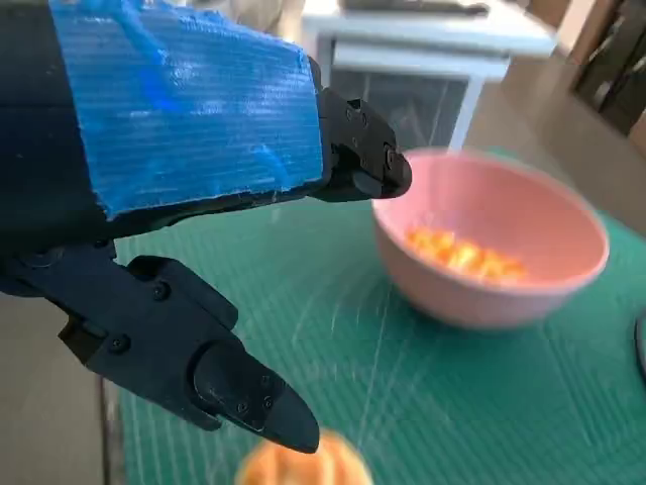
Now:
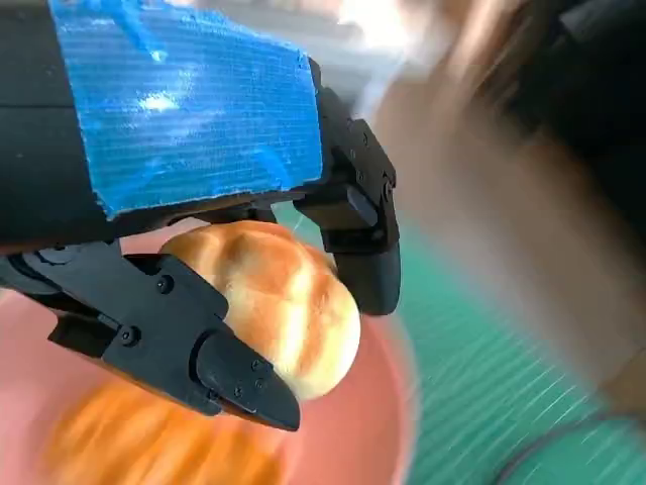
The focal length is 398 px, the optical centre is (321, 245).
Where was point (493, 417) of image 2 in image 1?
[640, 277]
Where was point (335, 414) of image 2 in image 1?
[537, 250]
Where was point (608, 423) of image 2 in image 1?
out of view
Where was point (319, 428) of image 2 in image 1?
[525, 259]
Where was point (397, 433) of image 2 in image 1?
[595, 239]
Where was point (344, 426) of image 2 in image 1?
[547, 253]
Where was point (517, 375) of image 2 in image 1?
out of view
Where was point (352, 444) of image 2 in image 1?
[556, 258]
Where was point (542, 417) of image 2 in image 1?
out of view
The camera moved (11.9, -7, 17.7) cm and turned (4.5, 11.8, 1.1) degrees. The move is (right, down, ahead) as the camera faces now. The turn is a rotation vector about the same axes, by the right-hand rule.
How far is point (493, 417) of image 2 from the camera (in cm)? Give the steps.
Same point in image 1: (640, 277)
Lens distortion: small
Without the rotation = (640, 277) rotated by (-4.5, -11.8, -1.1) degrees = (526, 298)
Parallax in y = 298 - 417 = -119 px
Pixels from centre = 298 - 245 = 53 px
Depth = (focal length · move down - pixels from centre · move ahead) / parallax = (398 · (-7) - 53 · 17.7) / (-119) = (-2786 - 938.1) / (-119) = -3724.1 / (-119) = 31.3 cm
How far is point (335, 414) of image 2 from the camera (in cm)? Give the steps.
Same point in image 1: (537, 250)
Lens distortion: small
Without the rotation = (537, 250) rotated by (-4.5, -11.8, -1.1) degrees = (441, 277)
Parallax in y = 277 - 414 = -137 px
Pixels from centre = 277 - 245 = 32 px
Depth = (focal length · move down - pixels from centre · move ahead) / parallax = (398 · (-7) - 32 · 17.7) / (-137) = (-2786 - 566.4) / (-137) = -3352.4 / (-137) = 24.5 cm
